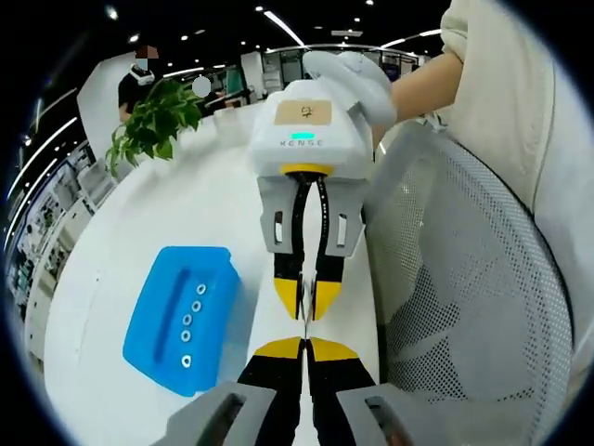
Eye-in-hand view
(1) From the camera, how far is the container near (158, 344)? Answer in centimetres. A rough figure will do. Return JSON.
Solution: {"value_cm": 18}
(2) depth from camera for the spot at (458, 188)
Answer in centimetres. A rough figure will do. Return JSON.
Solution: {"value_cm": 16}
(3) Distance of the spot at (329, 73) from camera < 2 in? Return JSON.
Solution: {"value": false}
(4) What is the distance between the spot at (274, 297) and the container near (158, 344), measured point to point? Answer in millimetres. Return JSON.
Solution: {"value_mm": 178}
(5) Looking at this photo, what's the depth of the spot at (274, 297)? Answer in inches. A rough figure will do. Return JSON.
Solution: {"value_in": 9}
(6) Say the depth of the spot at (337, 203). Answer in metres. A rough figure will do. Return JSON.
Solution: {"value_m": 0.14}
